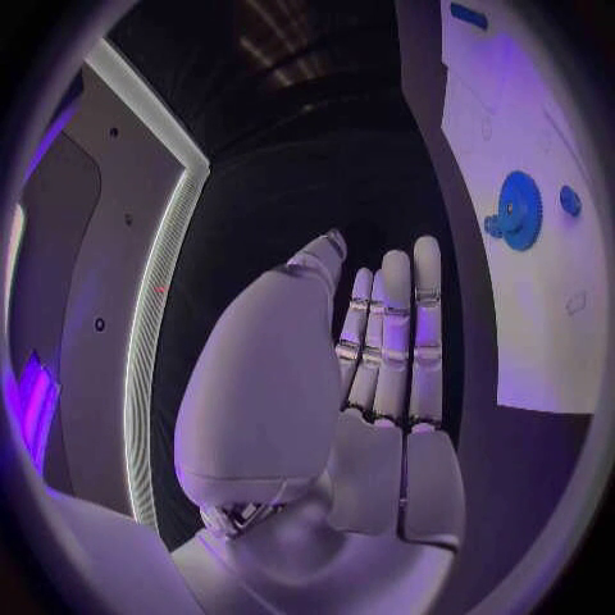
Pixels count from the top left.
How far from the camera would you say the point at [218, 182] is, in inches?
Answer: I'd say 45.1 inches.
What distance is the point at [273, 222] from the camera at, in inches?
Answer: It's roughly 31.8 inches from the lens.
Depth-wise, which is further back, the point at [341, 128] or the point at [365, 167]?
Answer: Looks like the point at [341, 128].
Checking: how far is the point at [367, 173] from my camera right now, in inches?
Answer: 26.2 inches.
For this image, determine the depth of the point at [176, 254]. Use inches.
Answer: Somewhere near 45.9 inches.
Estimate how far from the lens the point at [203, 311] is. Use inches.
Answer: It's 34.8 inches away.
